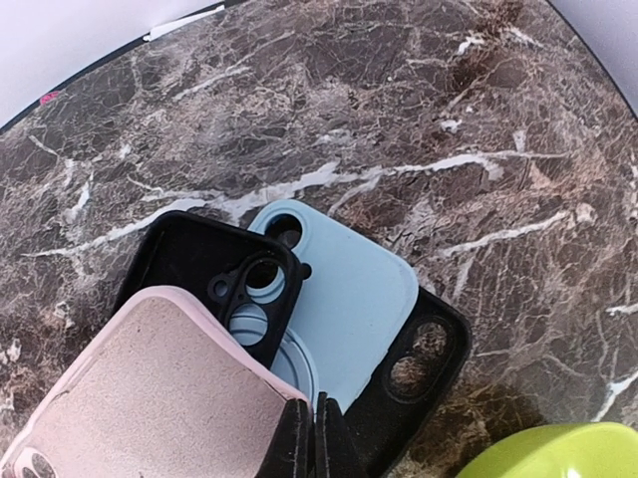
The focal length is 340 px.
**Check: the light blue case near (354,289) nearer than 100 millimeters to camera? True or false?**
False.

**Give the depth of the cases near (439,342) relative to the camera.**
140 millimeters.

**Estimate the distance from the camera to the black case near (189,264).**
135 millimeters.

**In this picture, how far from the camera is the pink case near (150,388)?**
87 millimeters.

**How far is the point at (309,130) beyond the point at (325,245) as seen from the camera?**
32 millimeters.

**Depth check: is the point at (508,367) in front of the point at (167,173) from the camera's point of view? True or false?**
True.

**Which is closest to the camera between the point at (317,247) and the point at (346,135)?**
The point at (317,247).

